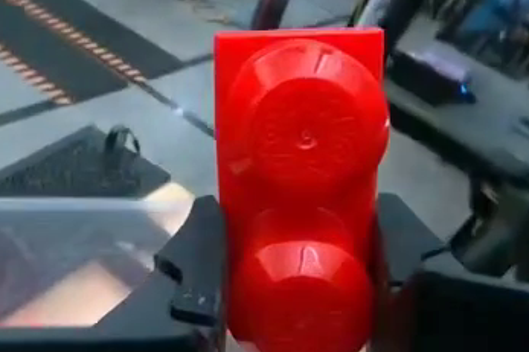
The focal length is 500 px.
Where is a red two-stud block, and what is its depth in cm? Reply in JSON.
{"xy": [302, 105], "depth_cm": 7.8}
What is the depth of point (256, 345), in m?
0.085
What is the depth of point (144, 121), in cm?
231.1
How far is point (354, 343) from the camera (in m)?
0.082
